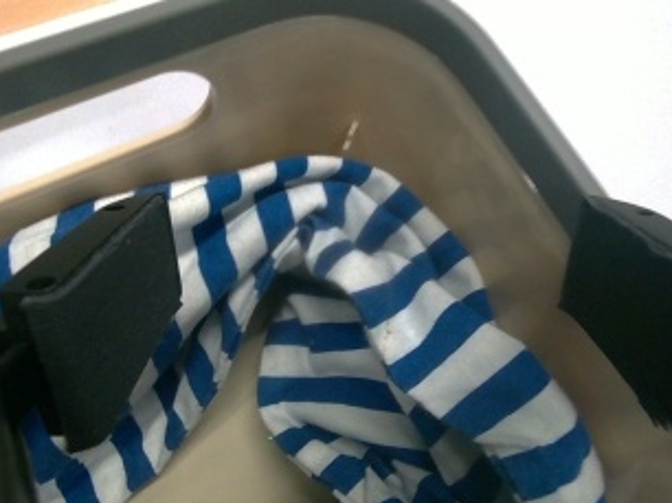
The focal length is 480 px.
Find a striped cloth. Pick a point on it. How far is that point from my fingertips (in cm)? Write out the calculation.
Where the fingertips would meet: pixel (361, 243), depth ≈ 10.8 cm
Striped cloth: pixel (416, 411), depth ≈ 11.9 cm
Forward = object depth − fingertip depth = 11.9 − 10.8 = 1.1 cm
Right of the fingertips ≈ 1.4 cm
Down from the fingertips ≈ 4.2 cm
Total distance = √(forward² + right² + down²) = √(1.1² + 1.4² + 4.2²) = 4.6 cm
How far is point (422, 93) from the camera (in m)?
0.121
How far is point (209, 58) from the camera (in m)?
0.109
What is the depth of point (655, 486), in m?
0.108
